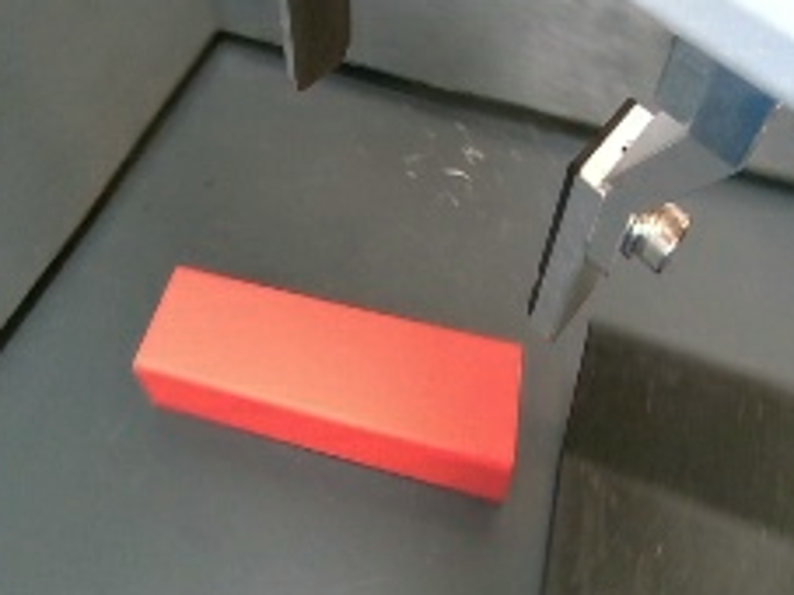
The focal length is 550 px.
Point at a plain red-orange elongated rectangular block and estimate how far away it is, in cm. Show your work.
Pixel: (435, 404)
Opposite edges: (152, 325), (516, 425)
Span in the image = sqrt((516 - 152)**2 + (425 - 325)**2) = 377 px
True span ~ 14.9 cm
Distance from the camera = focal length * true span / span in the image = 550 * 14.9 / 377 = 21.7 cm
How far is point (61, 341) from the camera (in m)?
0.26
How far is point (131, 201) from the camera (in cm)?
29.6
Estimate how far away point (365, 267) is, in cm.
27.0
